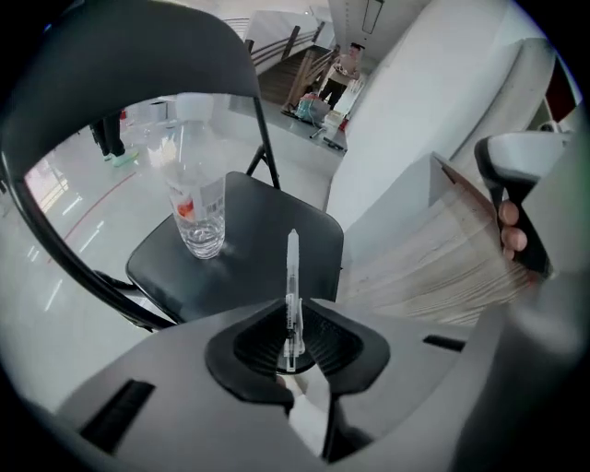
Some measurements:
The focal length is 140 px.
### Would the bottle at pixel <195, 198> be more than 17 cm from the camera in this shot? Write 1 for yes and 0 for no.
0

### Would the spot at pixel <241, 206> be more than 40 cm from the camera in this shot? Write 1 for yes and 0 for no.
0

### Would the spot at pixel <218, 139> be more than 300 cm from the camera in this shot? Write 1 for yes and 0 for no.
0

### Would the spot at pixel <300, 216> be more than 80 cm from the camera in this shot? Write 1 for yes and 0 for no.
0

